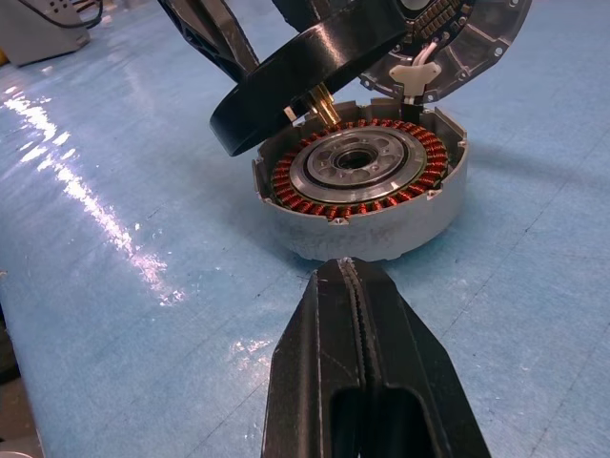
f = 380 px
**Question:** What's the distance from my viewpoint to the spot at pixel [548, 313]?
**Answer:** 13.3 cm

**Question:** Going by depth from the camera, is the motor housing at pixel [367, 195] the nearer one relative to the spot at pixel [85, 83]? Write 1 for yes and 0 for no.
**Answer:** 1

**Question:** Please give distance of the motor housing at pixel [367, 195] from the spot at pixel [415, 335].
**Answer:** 9.3 cm

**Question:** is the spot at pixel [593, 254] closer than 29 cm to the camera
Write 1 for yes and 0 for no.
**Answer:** 1

